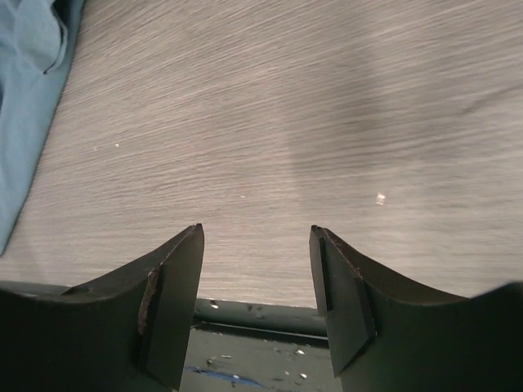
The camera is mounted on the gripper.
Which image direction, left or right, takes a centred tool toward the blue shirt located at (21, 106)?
left
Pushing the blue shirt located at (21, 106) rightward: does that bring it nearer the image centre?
yes
